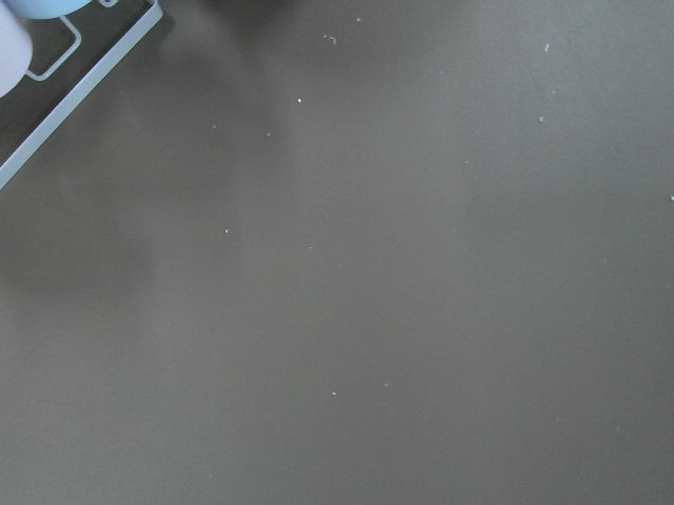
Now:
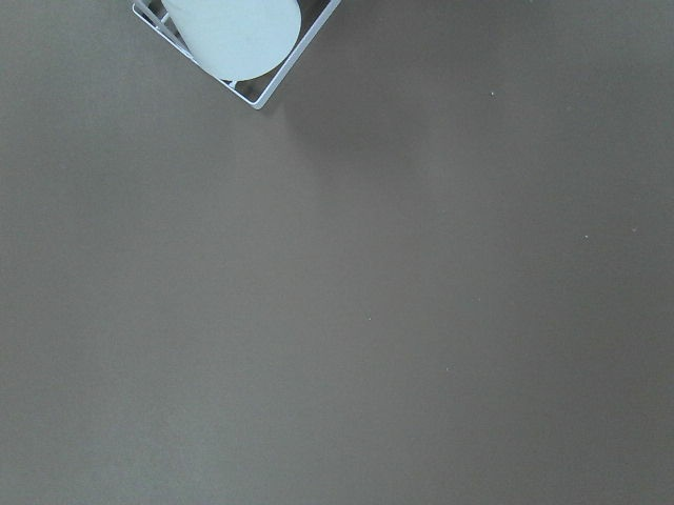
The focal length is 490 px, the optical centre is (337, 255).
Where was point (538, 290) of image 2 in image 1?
[272, 465]
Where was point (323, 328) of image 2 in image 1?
out of view
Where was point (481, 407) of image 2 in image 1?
out of view
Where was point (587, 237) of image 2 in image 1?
[326, 398]
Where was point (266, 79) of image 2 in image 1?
out of view
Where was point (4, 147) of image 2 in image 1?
out of view
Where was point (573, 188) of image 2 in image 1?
[309, 342]
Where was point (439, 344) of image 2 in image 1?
out of view
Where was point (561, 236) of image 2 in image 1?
[298, 397]
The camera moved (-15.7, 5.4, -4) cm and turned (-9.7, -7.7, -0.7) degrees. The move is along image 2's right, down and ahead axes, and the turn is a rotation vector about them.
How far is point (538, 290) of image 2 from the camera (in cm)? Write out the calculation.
Same point in image 1: (272, 465)
Lens distortion: small
Corrected for the turn = (272, 465) rotated by (9.7, 7.7, 0.7) degrees = (338, 371)
Parallax in x = 338 - 538 = -200 px
Pixels from centre = 338 - 337 = 1 px
Depth = (focal length × move right - pixels from centre × move ahead) / parallax = (490 × (-15.7) - 1 × (-4)) / (-200) = (-7693 - (-4)) / (-200) = -7689 / (-200) = 38.4 cm
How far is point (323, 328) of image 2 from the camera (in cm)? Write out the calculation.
Same point in image 1: out of view, so can't triangulate
Depth by eye ≈ 40.1 cm
